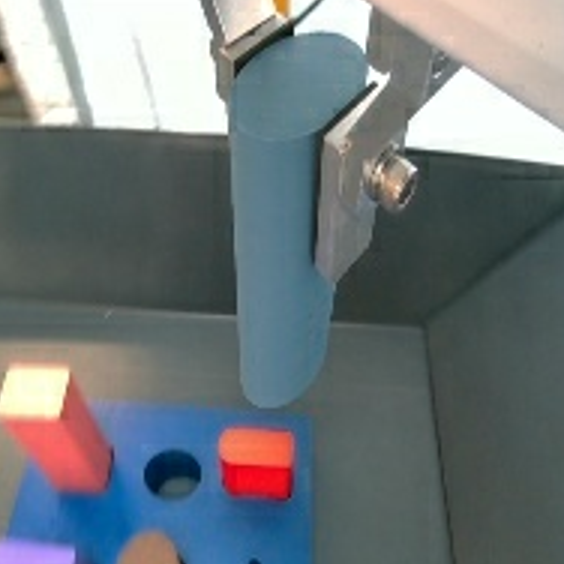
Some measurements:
- Can you tell how far the spot at x=73, y=88 is from the camera? No need to be exact. Don't use digits.
- Forty-five centimetres
- Can you tell how far the spot at x=223, y=412 is from the camera? No need to be exact. Don't use digits.
- Thirty-nine centimetres
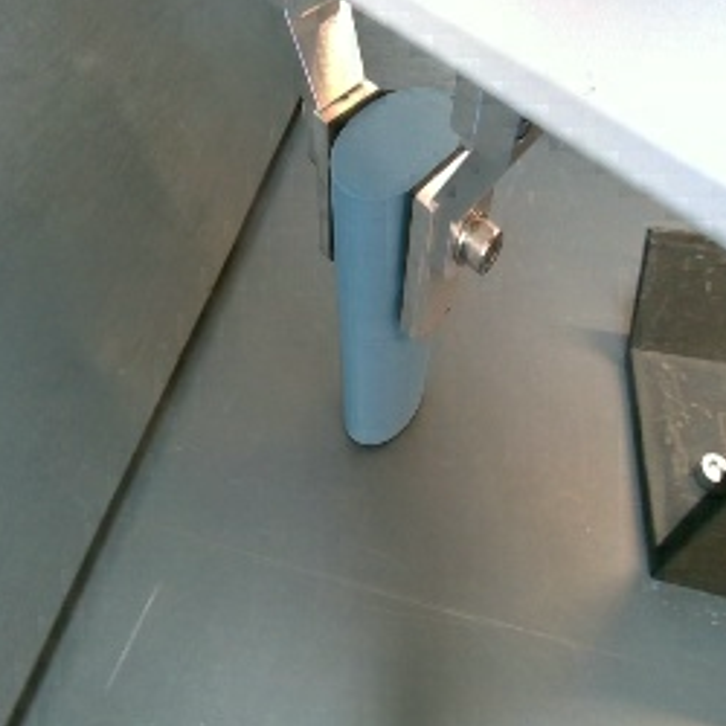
- Can you tell how far the spot at x=675, y=483 is from the camera? No need to be exact. Don't use digits.
- Eighteen centimetres
- Can you tell how far the spot at x=704, y=442 is from the camera? No need to be exact. Don't use digits.
- Eighteen centimetres
